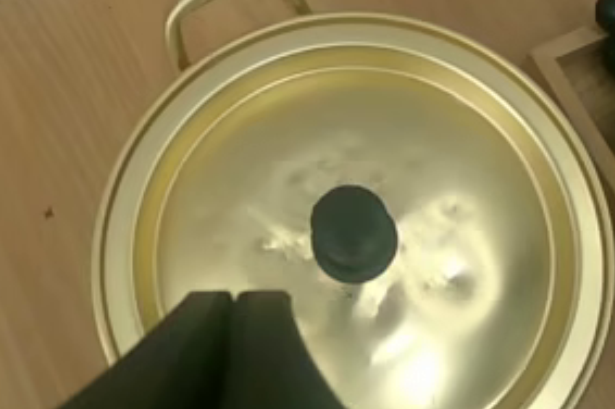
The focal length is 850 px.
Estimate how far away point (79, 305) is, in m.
0.35
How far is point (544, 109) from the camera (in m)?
0.29
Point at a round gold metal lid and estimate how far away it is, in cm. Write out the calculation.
Position in the image: (459, 353)
Edges: (136, 136), (605, 326)
Size in pixels = √((605 − 136)² + (326 − 136)²) = 506 px
Real size ≈ 16.8 cm
Distance = focal length × real size ÷ size in pixels = 850 × 16.8 ÷ 506 = 28.2 cm
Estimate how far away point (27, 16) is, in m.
0.41
